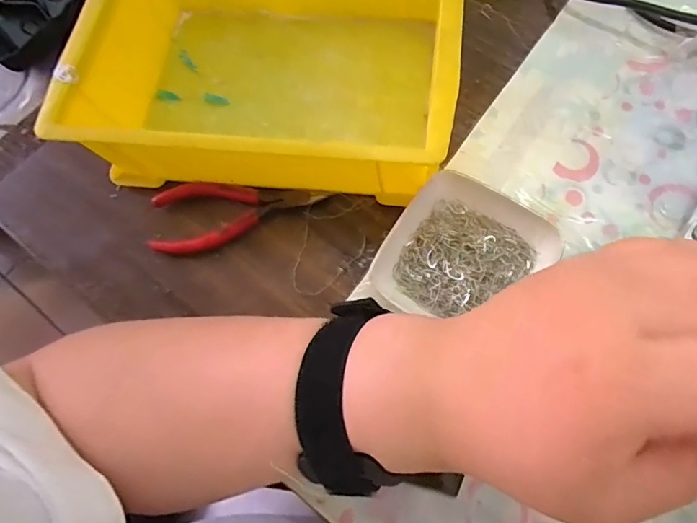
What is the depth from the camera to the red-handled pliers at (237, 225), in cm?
32.9
